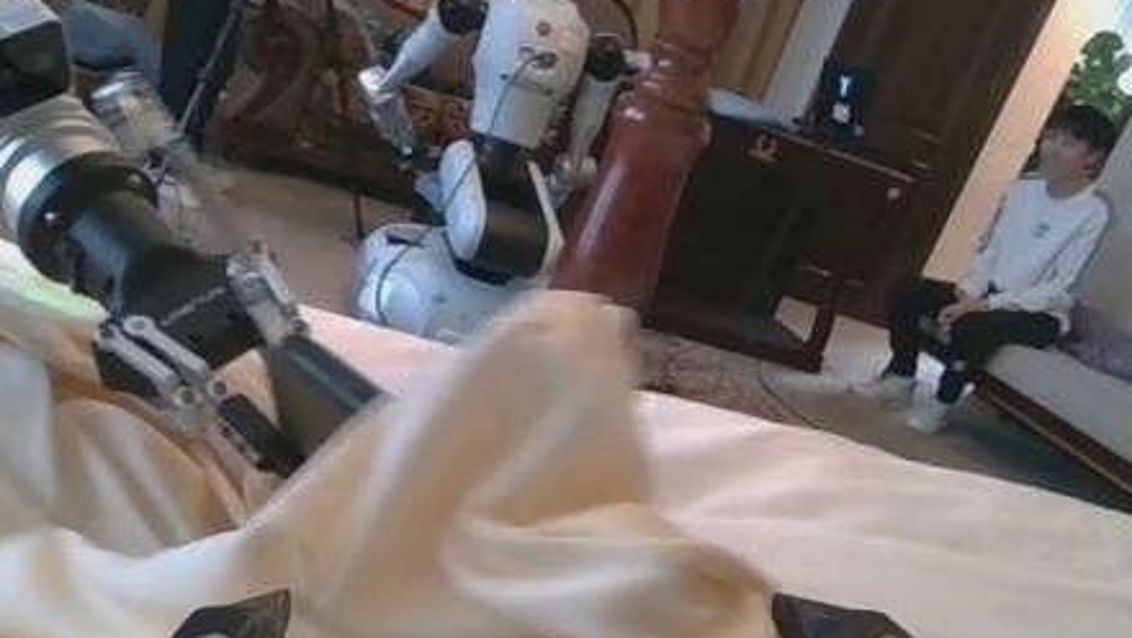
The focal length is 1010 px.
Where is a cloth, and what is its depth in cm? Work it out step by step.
Position in the image: (1040, 243)
Opposite edges: (1013, 306), (1054, 198)
Span in pixels = √((1054 - 1013)² + (306 - 198)²) = 116 px
True span ≈ 39.0 cm
Depth = focal length · true span / span in pixels = 1010 · 39.0 / 116 = 339.6 cm
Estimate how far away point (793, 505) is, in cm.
70.2
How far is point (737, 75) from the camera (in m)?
5.074
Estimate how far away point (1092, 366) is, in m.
3.503
